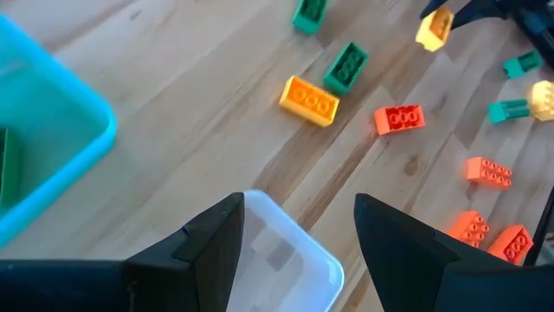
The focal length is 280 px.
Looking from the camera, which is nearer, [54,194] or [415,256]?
[415,256]

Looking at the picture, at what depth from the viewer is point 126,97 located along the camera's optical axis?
0.931ft

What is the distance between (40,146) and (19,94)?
5.1 cm

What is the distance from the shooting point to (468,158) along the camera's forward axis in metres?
0.434

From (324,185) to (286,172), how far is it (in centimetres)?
5.2

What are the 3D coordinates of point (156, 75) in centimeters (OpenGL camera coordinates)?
(-13.1, 8.8, -29.7)

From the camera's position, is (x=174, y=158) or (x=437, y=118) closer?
(x=174, y=158)

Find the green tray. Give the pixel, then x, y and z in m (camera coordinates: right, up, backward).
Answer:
(8,165), at (-0.221, -0.005, -0.227)

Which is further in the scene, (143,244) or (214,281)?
(143,244)

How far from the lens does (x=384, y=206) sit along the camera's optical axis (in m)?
0.092

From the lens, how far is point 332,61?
0.376 metres

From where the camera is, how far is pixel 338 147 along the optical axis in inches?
14.08

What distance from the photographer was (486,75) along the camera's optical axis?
0.482 metres

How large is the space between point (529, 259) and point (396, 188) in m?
0.275

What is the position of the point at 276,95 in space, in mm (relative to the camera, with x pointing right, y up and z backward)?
(-3, 76, -340)

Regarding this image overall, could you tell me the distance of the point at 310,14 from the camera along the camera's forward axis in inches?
13.74

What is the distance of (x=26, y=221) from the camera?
0.231m

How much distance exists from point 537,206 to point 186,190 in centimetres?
56.6
